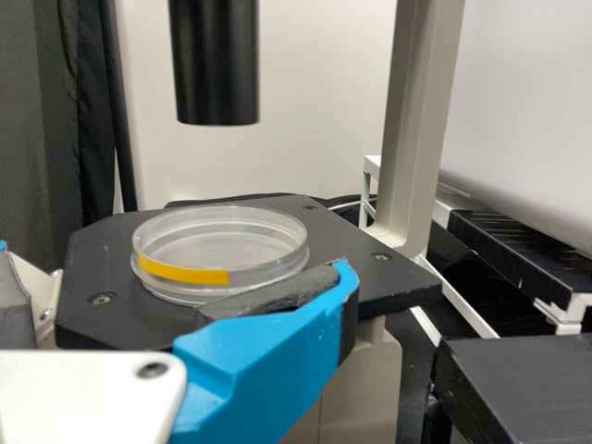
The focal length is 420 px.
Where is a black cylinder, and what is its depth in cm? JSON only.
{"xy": [215, 65], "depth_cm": 19.9}
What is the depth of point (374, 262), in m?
0.24
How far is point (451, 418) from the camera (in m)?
0.20
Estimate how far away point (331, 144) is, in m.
1.00
